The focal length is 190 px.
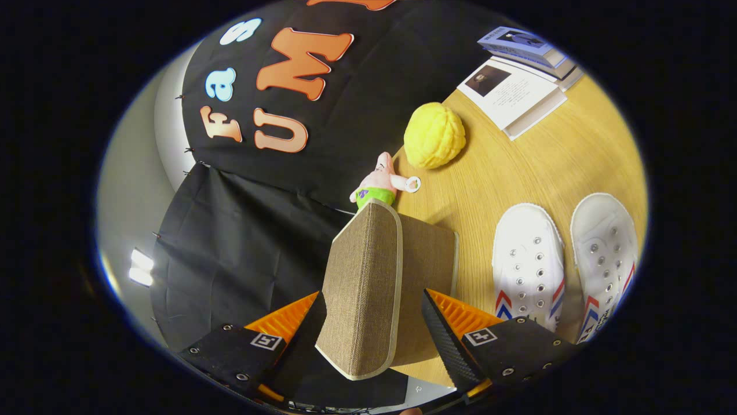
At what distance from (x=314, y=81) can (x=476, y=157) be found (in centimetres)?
61.9

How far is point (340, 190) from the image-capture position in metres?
1.14

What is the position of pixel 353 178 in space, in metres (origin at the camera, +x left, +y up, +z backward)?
(0.084, 0.180, -1.025)

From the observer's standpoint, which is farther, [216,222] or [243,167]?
[243,167]

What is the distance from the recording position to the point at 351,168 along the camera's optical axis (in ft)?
3.14

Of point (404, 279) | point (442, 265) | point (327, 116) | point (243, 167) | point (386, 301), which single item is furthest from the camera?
point (243, 167)

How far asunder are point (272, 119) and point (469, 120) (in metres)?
0.79

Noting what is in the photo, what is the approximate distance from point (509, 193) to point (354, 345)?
0.30 metres

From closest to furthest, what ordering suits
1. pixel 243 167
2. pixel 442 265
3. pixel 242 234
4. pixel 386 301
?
pixel 386 301 < pixel 442 265 < pixel 242 234 < pixel 243 167

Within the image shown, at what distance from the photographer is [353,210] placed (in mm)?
1298

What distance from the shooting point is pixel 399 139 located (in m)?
0.74

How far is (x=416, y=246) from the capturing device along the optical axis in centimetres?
25.3

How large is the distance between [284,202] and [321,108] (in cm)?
68.5

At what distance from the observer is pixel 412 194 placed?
19.80 inches

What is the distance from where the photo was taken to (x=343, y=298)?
21.4cm

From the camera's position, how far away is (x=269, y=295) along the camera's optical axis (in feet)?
2.66

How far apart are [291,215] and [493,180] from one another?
41.74 inches

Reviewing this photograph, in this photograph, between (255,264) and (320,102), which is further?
(255,264)

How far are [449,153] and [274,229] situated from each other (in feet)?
3.30

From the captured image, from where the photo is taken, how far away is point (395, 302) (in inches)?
7.58

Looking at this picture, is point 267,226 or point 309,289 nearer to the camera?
point 309,289

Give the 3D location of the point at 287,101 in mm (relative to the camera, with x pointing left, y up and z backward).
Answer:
(333, 501, -608)

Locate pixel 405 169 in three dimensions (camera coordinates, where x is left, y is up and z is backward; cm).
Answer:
(-11.9, 14.2, -59.9)
